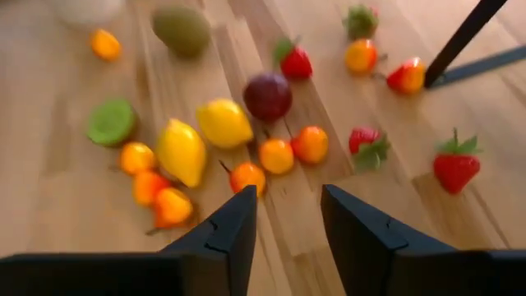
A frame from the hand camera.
1. Give me the signed offset of the plum from the camera along each of the axes x right, y up, z backward, in cm.
(-0.1, 4.9, -24.2)
